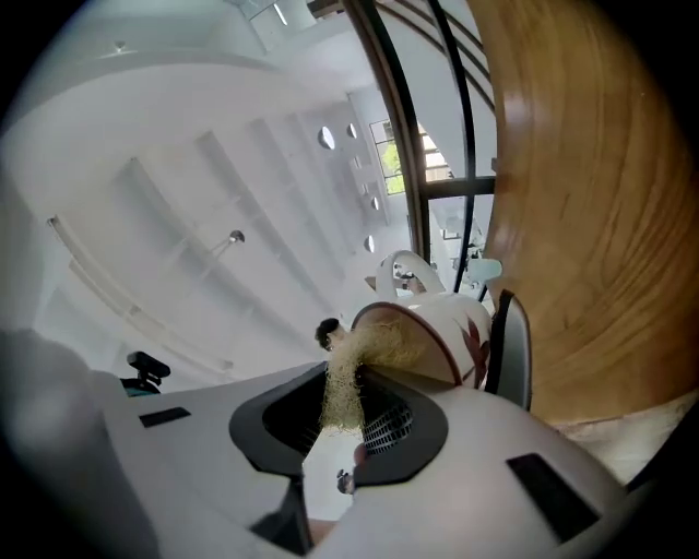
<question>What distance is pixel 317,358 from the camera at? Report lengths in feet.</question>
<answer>approximately 14.1 feet</answer>
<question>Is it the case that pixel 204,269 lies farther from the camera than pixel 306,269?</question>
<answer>nope</answer>
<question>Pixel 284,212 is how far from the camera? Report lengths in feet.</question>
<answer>approximately 12.2 feet</answer>
